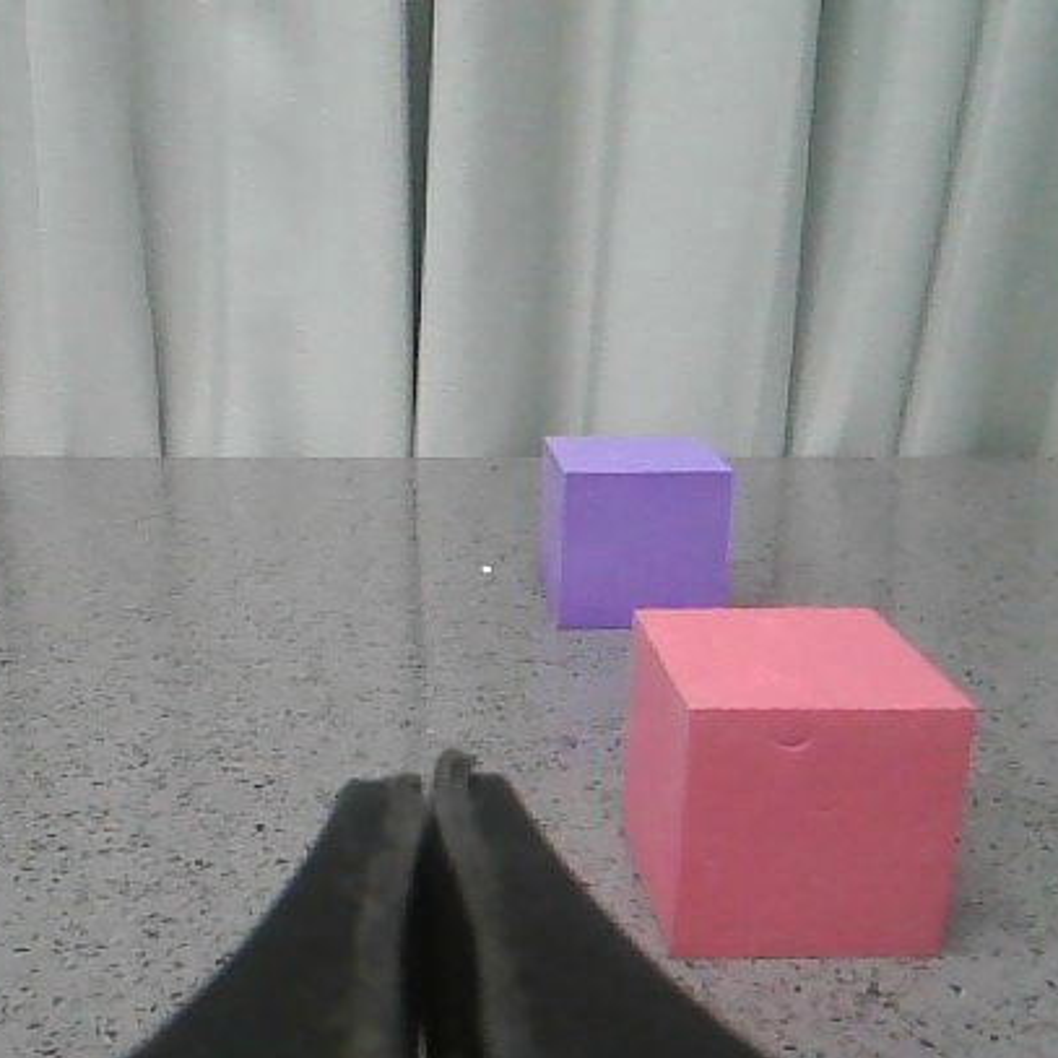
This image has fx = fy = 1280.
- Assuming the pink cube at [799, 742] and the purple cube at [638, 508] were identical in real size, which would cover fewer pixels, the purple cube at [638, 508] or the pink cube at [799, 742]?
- the purple cube
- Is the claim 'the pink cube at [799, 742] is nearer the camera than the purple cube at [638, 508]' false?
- no
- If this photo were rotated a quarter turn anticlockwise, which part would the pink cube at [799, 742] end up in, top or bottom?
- top
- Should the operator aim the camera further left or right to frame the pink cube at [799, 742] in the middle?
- right
